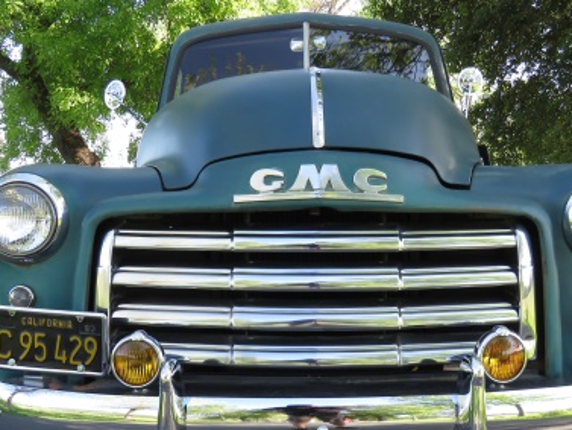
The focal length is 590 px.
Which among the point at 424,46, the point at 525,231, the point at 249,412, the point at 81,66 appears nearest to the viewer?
the point at 249,412

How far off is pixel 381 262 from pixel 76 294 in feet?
3.34

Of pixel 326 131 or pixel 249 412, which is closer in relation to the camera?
pixel 249 412

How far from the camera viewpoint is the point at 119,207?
1920 millimetres

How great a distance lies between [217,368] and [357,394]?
0.48 meters

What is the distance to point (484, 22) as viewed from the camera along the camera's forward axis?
834cm

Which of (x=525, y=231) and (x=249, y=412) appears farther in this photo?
(x=525, y=231)

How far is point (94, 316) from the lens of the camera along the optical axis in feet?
6.01

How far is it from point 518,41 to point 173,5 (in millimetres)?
4885

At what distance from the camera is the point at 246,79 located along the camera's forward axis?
270cm

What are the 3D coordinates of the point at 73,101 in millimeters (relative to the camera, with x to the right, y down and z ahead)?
(-2946, -1571, 8285)

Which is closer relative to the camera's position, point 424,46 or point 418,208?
point 418,208

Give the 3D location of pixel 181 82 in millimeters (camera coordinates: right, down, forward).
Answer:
(-636, -800, 3622)

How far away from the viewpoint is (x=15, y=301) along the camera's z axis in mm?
1997

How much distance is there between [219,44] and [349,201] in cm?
210

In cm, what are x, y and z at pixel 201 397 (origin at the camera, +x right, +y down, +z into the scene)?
(-25, 53, 168)

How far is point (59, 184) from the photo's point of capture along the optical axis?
200 cm

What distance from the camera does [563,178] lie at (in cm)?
205

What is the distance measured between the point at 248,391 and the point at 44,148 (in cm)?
1071

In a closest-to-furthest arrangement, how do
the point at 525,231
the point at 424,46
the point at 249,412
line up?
1. the point at 249,412
2. the point at 525,231
3. the point at 424,46

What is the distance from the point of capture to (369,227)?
1.93 meters

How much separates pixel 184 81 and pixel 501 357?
2.56 meters

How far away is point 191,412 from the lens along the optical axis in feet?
5.41
